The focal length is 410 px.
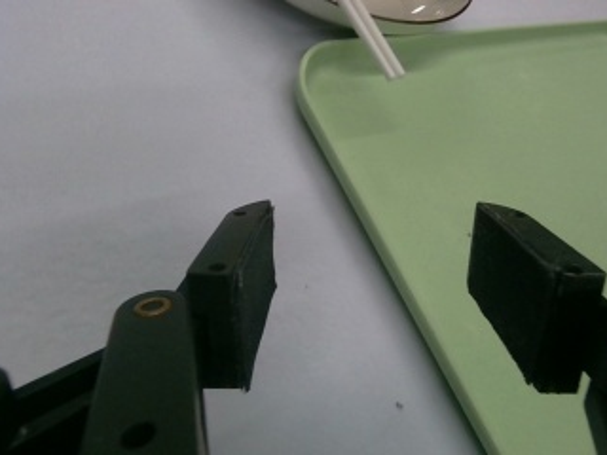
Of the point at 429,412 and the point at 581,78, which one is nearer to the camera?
the point at 429,412

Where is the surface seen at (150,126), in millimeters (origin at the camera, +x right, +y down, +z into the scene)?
(-61, -41, 170)

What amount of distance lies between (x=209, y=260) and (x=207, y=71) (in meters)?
0.14

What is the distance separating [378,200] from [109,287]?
11.5 cm

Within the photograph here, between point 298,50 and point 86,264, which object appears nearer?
point 86,264

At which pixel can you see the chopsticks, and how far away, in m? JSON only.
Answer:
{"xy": [372, 38], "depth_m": 0.185}

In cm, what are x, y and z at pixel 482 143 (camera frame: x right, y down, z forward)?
(10.5, -4.9, 23.3)

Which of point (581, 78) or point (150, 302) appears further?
point (581, 78)

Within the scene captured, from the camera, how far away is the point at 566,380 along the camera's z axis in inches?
2.94

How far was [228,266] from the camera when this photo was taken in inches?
3.03

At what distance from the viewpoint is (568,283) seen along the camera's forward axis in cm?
6.8

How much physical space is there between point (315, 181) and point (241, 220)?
0.305 feet

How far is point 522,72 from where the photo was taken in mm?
281

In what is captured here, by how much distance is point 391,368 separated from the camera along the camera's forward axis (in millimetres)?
160

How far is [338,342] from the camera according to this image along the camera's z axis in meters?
0.16

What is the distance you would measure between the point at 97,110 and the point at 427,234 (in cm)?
14.9

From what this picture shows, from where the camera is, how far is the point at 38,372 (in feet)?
0.41

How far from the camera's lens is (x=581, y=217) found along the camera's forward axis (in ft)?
0.78

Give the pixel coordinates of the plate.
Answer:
(386, 8)
